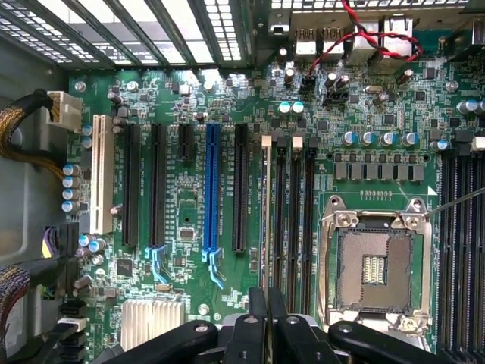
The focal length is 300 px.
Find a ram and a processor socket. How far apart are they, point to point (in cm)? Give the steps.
Ram: at (265, 205), depth ≈ 21.2 cm
Processor socket: at (375, 265), depth ≈ 20.9 cm
Gap in the image plane ≈ 8.8 cm
Depth gap = 21.2 − 20.9 = 0.3 cm
Distance = √(gap in the image plane² + depth gap²) = √(8.8² + 0.3²) = 8.8 cm
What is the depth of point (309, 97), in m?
0.215
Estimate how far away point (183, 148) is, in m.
0.215
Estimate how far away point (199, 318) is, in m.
0.221
